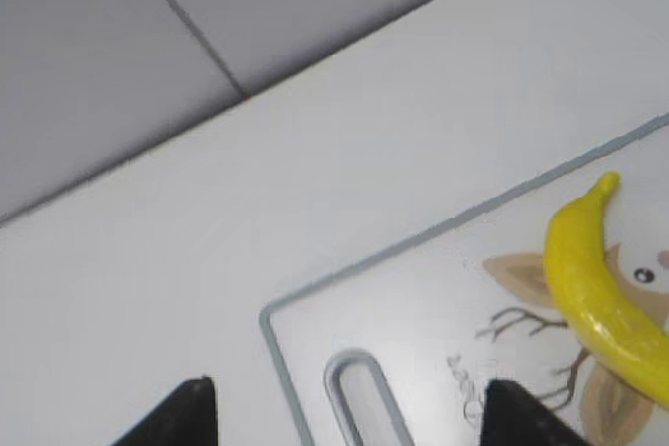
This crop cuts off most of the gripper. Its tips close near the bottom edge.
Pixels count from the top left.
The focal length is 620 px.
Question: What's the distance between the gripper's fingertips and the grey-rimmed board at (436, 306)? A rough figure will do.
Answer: ~30 cm

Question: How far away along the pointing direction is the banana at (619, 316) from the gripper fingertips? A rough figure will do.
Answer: ~22 cm

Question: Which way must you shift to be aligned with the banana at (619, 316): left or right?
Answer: right

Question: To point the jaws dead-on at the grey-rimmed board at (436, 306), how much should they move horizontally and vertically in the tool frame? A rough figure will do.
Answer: 6 cm right, 10 cm down

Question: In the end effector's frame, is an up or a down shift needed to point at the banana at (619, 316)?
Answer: down

